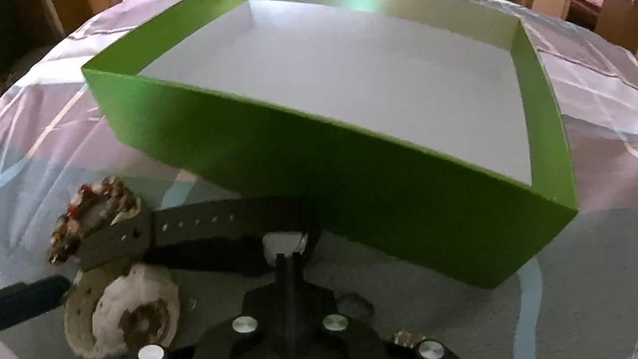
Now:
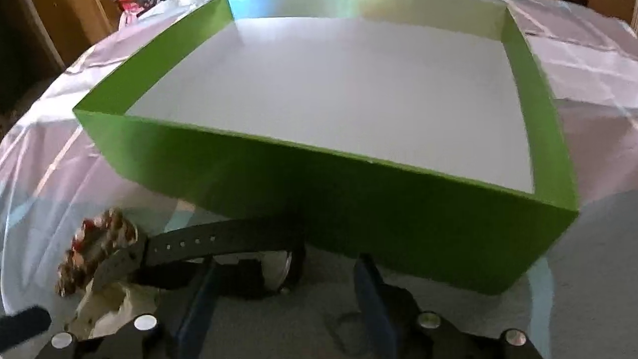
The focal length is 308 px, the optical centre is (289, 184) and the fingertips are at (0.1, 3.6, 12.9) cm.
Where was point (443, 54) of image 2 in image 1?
[450, 56]
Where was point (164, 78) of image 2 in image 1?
[175, 48]
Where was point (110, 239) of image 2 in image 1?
[110, 209]
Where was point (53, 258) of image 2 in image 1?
[42, 222]
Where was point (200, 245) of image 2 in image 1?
[216, 225]
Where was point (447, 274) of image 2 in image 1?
[444, 265]
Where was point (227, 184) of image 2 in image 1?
[234, 156]
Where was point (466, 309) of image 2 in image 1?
[459, 302]
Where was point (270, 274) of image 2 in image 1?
[277, 249]
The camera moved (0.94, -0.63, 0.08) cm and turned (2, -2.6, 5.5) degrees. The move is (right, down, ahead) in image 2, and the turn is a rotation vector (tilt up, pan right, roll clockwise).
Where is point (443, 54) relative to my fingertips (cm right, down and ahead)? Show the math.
Same point in image 1: (450, 56)
Lens distortion: too large to triangulate
Depth by eye ≈ 24.3 cm
Right of the camera ≈ 14.4 cm
Down from the camera ≈ -12.1 cm
From the fingertips = (right, down, depth) - fingertips = (14.4, -12.1, 24.3) - (0.1, 3.6, 12.9) = (14.3, -15.7, 11.4) cm
Between the fingers? no
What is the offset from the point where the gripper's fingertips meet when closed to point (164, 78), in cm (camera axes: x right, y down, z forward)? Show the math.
Same point in image 1: (175, 48)
Lens distortion: too large to triangulate
Depth by eye ≈ 26.0 cm
Right of the camera ≈ -11.6 cm
Down from the camera ≈ -10.0 cm
From the fingertips = (right, down, depth) - fingertips = (-11.6, -10.0, 26.0) - (0.1, 3.6, 12.9) = (-11.7, -13.6, 13.1) cm
Between the fingers? no
